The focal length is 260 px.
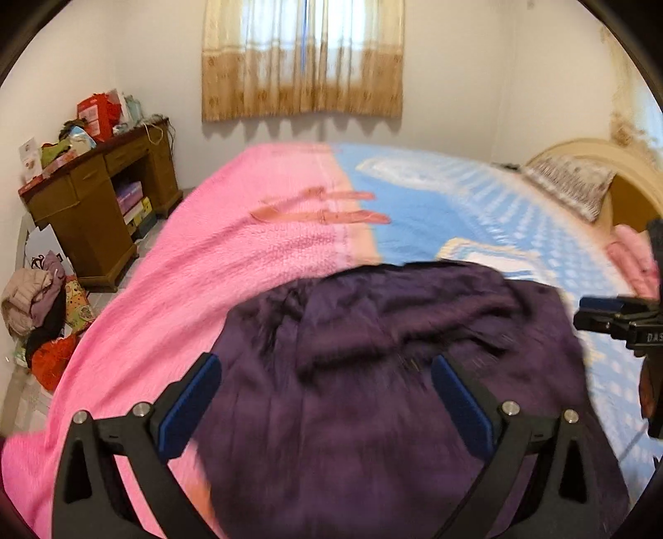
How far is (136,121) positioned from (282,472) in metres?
2.06

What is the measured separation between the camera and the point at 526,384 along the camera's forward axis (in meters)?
0.20

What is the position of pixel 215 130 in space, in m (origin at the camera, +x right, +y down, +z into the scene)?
(-0.792, -1.110, 1.507)

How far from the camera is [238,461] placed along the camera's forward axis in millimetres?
145

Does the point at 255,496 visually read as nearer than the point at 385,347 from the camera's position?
Yes

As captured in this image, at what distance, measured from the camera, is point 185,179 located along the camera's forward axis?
5.678ft

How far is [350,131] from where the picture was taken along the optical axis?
1.59 meters

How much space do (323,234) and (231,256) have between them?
0.509ft

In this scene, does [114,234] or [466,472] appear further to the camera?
[114,234]

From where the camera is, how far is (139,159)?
1.23m

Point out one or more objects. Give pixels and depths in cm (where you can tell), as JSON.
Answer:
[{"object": "dark purple padded jacket", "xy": [394, 351], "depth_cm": 23.5}, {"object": "brown desk", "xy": [94, 199]}]

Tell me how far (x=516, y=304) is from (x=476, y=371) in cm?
13.9

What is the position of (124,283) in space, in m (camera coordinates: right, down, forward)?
(-1.131, 0.008, 1.120)

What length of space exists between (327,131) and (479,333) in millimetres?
1760

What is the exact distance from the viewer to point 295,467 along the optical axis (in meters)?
0.15

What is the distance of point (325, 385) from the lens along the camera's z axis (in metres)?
0.21

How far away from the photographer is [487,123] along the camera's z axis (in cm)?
145.6

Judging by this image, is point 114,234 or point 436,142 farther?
point 436,142
